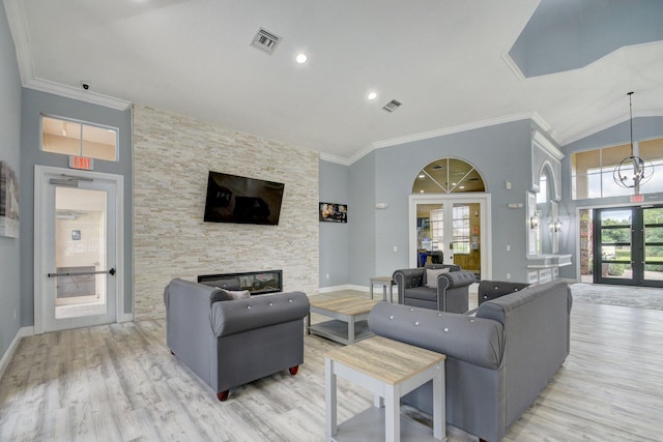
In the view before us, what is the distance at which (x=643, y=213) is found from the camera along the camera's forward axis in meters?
8.05

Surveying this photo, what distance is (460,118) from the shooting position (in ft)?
21.1

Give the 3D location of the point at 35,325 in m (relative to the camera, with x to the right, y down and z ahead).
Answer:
(-4.00, 1.42, 4.13)

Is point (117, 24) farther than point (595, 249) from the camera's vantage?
No

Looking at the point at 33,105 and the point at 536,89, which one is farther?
the point at 536,89

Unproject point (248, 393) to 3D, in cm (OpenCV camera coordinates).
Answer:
(-70, 146, 257)

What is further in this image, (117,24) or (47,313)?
(47,313)

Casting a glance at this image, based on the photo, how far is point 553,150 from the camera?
8219mm

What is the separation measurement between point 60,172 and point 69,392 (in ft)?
10.5

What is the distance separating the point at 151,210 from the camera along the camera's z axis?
4.95 meters

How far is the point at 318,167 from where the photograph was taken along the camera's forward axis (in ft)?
24.4

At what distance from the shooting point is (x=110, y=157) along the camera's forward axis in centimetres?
480

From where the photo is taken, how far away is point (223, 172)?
5832 millimetres

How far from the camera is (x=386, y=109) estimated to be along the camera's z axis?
6.04 metres

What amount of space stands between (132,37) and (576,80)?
23.7 feet

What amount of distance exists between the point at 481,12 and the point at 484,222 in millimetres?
4141

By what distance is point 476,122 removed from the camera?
6578 millimetres

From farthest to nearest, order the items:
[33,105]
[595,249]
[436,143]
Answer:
[595,249]
[436,143]
[33,105]

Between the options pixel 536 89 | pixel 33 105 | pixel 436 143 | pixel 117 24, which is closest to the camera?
pixel 117 24

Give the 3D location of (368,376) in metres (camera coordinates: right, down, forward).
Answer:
(0.20, 0.84, 1.65)

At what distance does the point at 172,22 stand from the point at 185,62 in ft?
2.11

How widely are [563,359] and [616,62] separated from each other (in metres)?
5.60

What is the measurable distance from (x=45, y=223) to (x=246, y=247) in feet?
9.79
